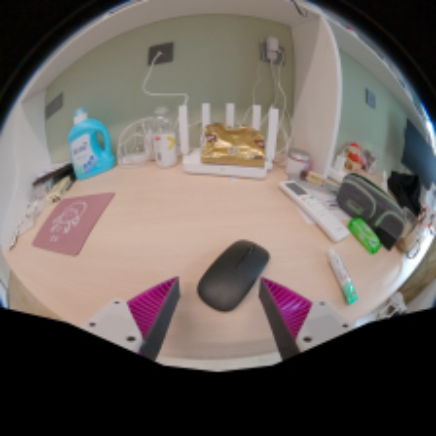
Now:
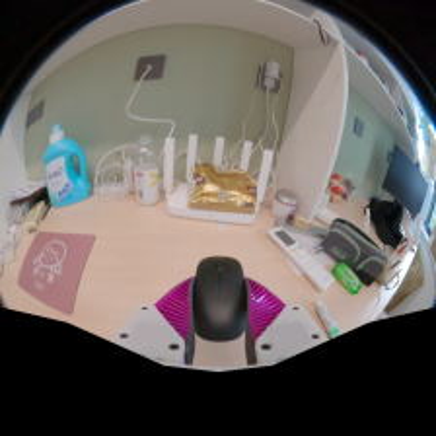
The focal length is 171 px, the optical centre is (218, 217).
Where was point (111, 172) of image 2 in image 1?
[134, 144]
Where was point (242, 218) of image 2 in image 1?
[253, 172]
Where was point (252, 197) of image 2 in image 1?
[260, 150]
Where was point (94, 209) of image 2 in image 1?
[116, 175]
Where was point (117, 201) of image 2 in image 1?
[139, 167]
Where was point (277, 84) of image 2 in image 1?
[279, 56]
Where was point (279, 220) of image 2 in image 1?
[292, 177]
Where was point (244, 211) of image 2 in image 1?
[254, 164]
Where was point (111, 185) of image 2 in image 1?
[134, 155]
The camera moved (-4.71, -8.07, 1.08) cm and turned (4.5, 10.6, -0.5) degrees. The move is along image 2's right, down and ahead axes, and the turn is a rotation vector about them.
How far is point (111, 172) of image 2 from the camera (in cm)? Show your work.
Same point in image 1: (134, 144)
Lens distortion: too large to triangulate
Estimated depth ≈ 48.5 cm
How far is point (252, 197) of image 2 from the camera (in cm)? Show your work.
Same point in image 1: (260, 150)
Lens distortion: too large to triangulate
Estimated depth ≈ 38.4 cm
